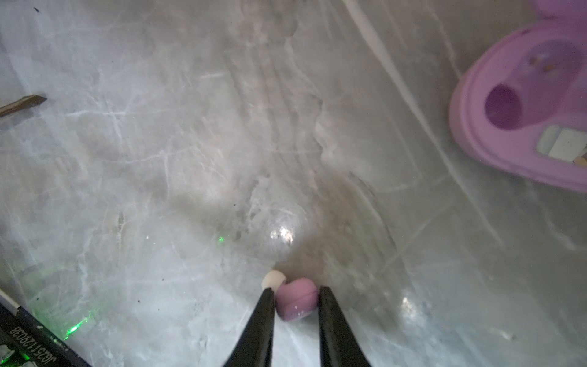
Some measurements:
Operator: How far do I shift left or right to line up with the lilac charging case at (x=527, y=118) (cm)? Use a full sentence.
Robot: Laterally, the lilac charging case at (x=527, y=118) lies away from the gripper tips by 7.5 centimeters right.
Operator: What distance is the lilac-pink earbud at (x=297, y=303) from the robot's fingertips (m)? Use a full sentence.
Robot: The lilac-pink earbud at (x=297, y=303) sits 0.005 meters from the gripper's fingertips.
